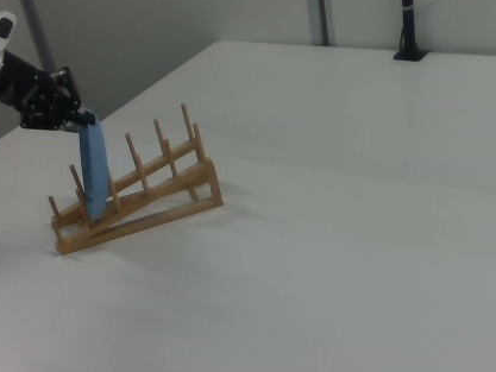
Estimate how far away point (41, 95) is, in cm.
114.2
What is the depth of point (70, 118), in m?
1.203
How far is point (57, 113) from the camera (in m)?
1.181
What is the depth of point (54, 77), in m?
1.142
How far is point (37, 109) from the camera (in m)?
1.159
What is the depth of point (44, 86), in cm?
114.1
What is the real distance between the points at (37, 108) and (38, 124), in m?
0.039
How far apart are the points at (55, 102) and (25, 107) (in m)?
0.048
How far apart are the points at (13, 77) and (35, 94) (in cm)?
5.5
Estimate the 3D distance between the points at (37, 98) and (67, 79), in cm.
6.0
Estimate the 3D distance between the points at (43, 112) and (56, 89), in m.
0.045
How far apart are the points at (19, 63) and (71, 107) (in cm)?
10.9
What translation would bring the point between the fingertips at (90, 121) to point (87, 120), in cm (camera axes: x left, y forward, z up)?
0.1, -1.7, 0.0
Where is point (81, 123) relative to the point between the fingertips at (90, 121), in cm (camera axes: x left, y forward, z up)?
1.1, -1.7, -0.4
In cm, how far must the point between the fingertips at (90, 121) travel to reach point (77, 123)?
2.5
